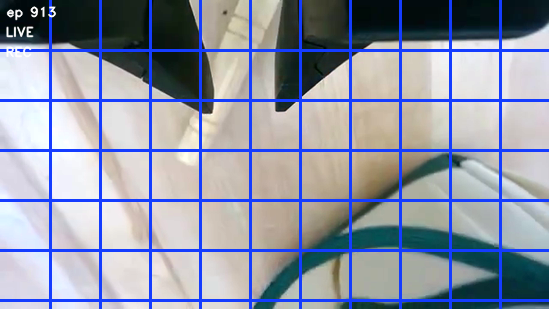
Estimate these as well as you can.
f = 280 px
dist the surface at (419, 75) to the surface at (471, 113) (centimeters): 4.4
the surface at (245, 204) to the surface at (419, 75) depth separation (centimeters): 2.4
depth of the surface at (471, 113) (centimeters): 16.6
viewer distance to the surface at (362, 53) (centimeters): 14.7
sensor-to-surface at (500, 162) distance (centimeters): 18.2
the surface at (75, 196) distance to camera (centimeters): 16.6
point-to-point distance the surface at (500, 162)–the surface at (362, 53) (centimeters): 12.4
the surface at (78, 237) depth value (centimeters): 17.7
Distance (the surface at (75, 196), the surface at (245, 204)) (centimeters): 10.2
